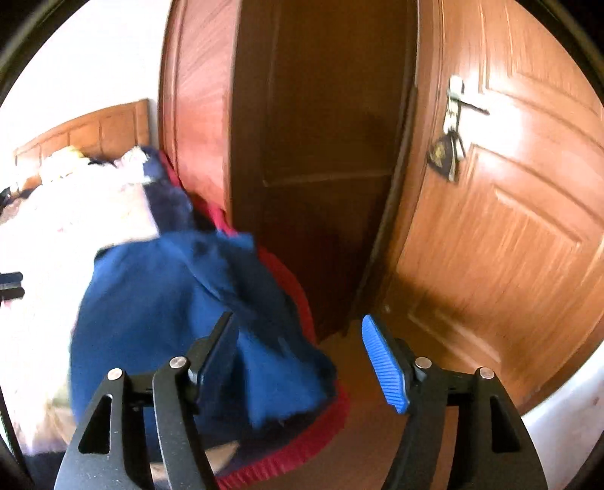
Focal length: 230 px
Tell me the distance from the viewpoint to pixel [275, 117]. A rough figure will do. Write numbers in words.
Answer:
thirty-eight centimetres
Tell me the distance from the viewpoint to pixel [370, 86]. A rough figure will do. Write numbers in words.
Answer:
forty-seven centimetres
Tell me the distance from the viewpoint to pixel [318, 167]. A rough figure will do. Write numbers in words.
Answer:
fifty-two centimetres
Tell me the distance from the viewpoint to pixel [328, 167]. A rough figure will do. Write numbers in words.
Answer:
fifty-four centimetres
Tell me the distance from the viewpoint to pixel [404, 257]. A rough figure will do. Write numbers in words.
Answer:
ninety-one centimetres
